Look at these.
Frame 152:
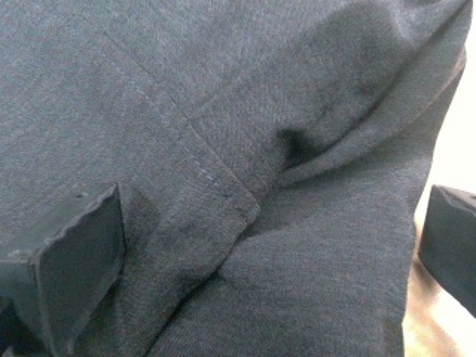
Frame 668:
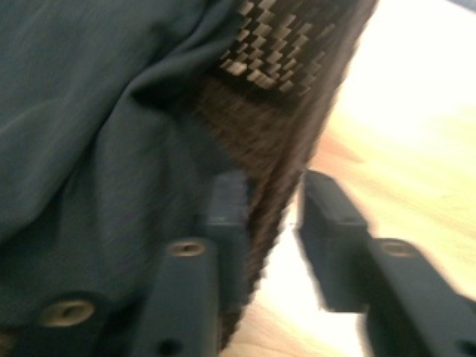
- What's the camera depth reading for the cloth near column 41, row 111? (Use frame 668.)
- 8.1 inches
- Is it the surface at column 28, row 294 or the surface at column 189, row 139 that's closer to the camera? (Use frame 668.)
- the surface at column 28, row 294
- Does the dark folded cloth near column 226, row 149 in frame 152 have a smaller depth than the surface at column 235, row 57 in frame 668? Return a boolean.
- true
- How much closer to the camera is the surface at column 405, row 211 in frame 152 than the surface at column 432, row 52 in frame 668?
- 8.1 inches
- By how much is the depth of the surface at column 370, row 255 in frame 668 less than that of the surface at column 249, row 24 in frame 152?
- 1.4 inches
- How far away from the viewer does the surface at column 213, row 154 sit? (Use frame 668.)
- 8.9 inches
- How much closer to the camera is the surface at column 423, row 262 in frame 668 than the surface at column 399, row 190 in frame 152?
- 1.1 inches
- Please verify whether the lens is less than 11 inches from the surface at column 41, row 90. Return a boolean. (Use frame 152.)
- true
